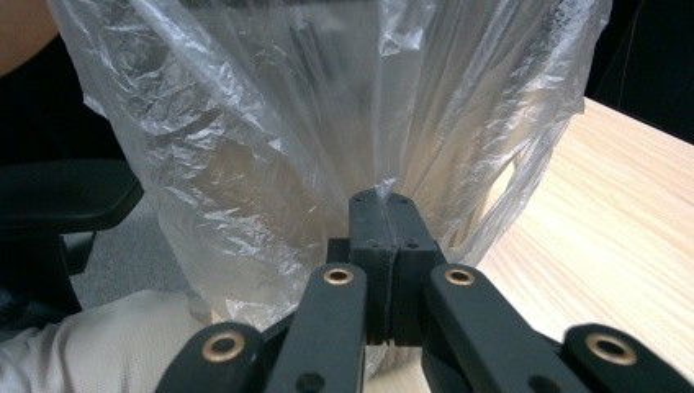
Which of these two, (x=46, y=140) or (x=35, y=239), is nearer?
(x=35, y=239)

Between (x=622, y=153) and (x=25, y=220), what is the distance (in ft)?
2.106

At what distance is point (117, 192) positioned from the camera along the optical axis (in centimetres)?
32.2

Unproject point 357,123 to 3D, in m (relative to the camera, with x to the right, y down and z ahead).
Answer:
(0.004, -0.027, 0.132)

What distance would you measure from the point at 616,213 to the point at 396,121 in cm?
35.8

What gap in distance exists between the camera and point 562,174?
0.419 metres

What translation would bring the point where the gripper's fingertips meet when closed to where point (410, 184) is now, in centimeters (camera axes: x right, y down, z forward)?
(1.7, -1.1, 3.4)

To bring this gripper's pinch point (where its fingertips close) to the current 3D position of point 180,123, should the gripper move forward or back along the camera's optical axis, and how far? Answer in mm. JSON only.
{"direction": "forward", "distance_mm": 21}

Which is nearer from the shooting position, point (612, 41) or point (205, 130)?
point (205, 130)

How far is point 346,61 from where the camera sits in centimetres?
11.5

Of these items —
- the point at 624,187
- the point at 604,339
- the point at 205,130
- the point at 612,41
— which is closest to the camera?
the point at 604,339

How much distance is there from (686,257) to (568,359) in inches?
14.85

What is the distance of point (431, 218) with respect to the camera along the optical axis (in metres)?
0.162

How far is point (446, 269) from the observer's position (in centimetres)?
7.8

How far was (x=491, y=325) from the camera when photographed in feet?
0.198

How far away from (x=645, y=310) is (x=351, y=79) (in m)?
0.315

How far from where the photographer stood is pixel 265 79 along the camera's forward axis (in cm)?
12.5

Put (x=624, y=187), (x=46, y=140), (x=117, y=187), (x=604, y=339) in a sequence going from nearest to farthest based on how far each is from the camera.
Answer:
1. (x=604, y=339)
2. (x=117, y=187)
3. (x=624, y=187)
4. (x=46, y=140)

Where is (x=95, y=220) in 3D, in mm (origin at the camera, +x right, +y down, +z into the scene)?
(-215, 21, 303)

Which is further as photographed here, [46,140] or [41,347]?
[46,140]

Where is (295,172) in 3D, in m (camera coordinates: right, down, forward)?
(-0.021, -0.010, 0.147)

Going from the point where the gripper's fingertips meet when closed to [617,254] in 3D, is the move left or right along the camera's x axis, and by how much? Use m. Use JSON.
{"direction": "right", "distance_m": 0.241}

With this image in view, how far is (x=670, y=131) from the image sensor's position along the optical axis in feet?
4.668

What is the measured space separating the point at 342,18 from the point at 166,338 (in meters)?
0.384

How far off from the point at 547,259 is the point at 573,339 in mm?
306

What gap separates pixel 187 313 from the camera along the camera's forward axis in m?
0.396

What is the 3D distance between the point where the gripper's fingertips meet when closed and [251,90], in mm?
63
